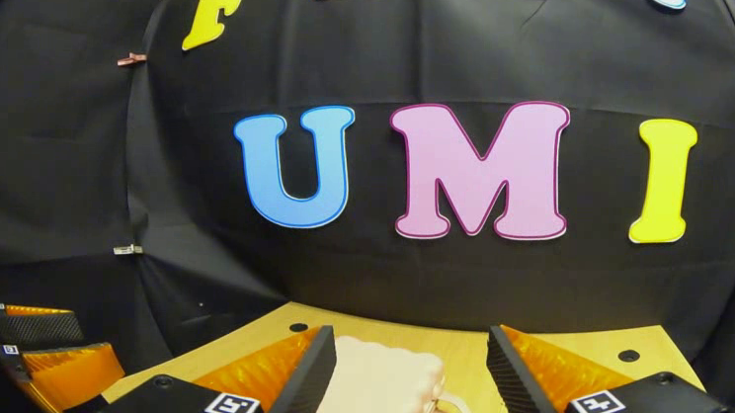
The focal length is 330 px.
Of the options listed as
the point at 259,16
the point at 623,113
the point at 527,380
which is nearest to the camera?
the point at 527,380

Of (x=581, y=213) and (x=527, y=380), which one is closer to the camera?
(x=527, y=380)

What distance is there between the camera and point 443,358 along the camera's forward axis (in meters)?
0.645

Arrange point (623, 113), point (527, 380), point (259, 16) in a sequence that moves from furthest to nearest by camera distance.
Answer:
point (259, 16) → point (623, 113) → point (527, 380)

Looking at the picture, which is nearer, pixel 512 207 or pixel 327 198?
pixel 512 207

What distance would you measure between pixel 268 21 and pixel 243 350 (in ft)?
3.096

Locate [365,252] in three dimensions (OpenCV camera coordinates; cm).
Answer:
(-0.7, 12.0, 71.8)

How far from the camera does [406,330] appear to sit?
792 millimetres

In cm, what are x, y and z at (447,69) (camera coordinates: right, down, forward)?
(15.4, -31.1, 56.2)

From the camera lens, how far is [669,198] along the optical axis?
44.0 centimetres

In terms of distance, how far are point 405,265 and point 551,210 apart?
0.345 m

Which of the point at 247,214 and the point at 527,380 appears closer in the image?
the point at 527,380

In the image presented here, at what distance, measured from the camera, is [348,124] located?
0.651 meters

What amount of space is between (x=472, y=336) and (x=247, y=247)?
0.664 metres

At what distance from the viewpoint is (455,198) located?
0.608 meters

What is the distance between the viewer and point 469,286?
66.3 cm

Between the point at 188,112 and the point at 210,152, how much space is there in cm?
17.2

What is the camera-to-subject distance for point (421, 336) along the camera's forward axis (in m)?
0.754

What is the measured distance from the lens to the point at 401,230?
668 millimetres

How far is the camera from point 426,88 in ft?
1.910

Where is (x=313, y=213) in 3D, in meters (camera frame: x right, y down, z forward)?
(-0.126, 0.020, 0.728)

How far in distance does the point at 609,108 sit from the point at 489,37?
0.298 meters

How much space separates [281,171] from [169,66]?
593mm
